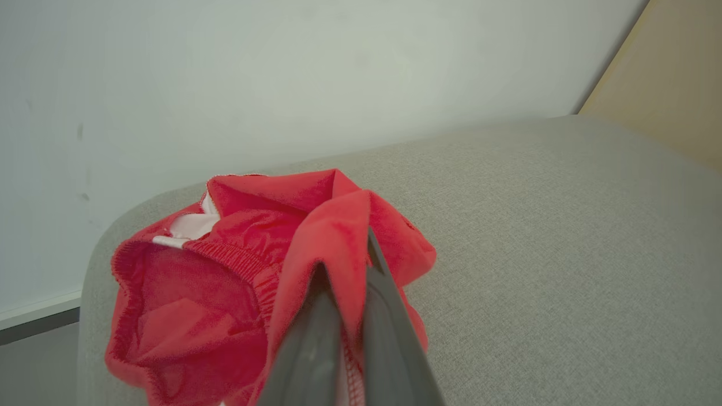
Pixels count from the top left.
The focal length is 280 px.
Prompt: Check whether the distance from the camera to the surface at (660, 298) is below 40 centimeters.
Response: yes

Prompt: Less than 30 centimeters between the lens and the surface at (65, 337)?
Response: no

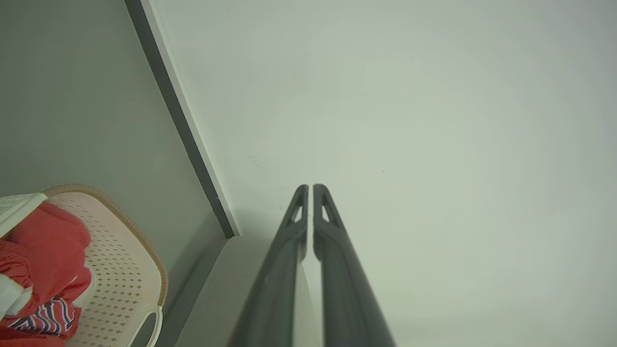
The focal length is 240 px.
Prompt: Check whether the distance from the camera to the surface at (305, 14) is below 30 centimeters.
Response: no

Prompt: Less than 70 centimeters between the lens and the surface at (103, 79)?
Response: yes

